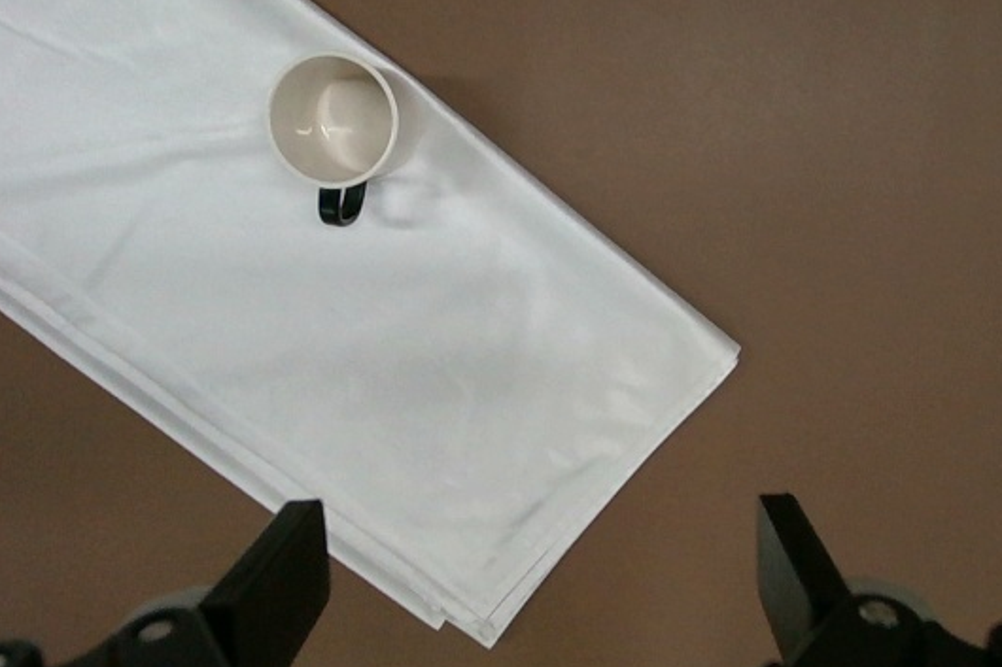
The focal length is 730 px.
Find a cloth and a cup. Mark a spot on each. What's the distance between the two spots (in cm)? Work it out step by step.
Cloth: pixel (456, 369), depth ~ 61.0 cm
Cup: pixel (333, 106), depth ~ 59.0 cm
Gap across the image ~ 23.6 cm
Depth gap = 61.0 - 59.0 = 2.0 cm
Straight-line distance = sqrt(gap across the image**2 + depth gap**2) = sqrt(23.6**2 + 2.0**2) = 23.7 cm
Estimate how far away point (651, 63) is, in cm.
58.2
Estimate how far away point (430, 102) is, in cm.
58.5
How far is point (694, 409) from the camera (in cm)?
60.9
